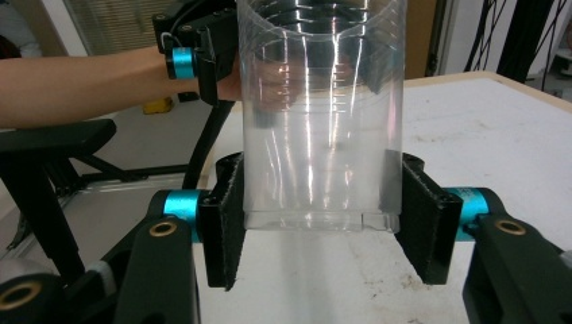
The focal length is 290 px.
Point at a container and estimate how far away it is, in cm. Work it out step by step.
Location: (323, 46)
Endpoints: (244, 116), (401, 116)
Size in pixels = 401 - 244 = 157 px
Real size: about 4.7 cm
Depth = focal length * real size / size in pixels = 290 * 4.7 / 157 = 8.7 cm
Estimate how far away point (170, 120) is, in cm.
208.0
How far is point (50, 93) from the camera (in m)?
0.331
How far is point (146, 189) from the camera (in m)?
1.416
